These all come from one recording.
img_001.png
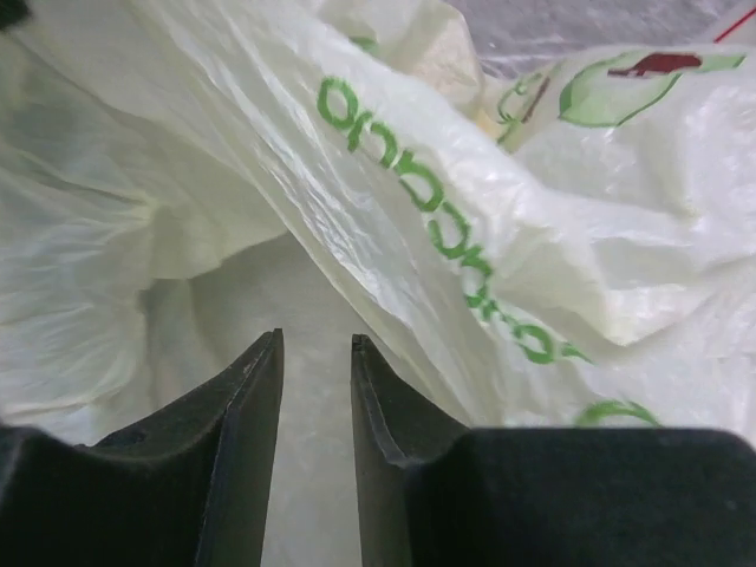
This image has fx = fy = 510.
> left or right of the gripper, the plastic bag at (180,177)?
left
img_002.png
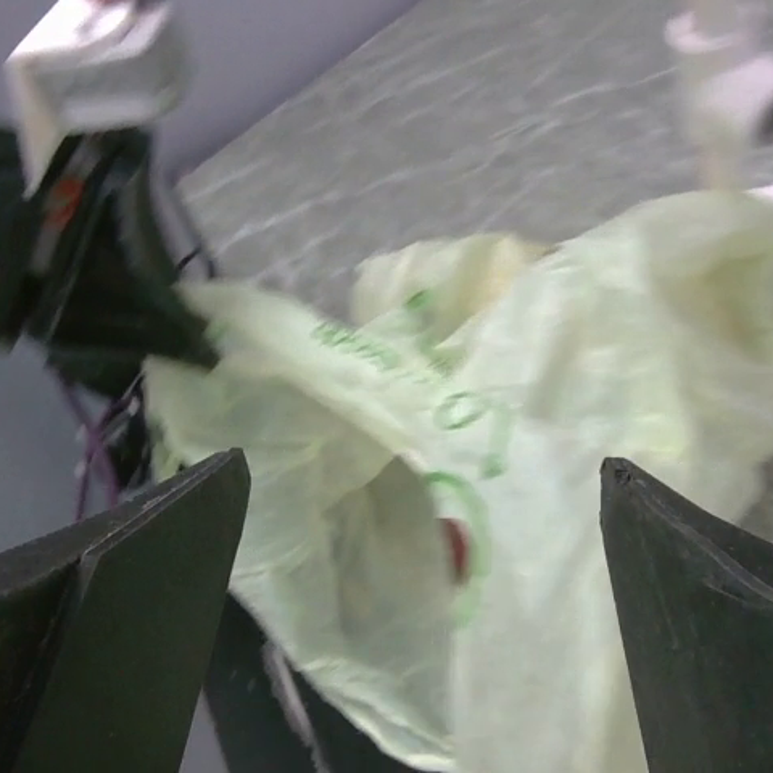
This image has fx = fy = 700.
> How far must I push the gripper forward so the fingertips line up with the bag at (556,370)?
~79 mm
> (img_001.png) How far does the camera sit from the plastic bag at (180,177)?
~186 mm
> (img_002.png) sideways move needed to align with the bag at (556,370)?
right 44 mm
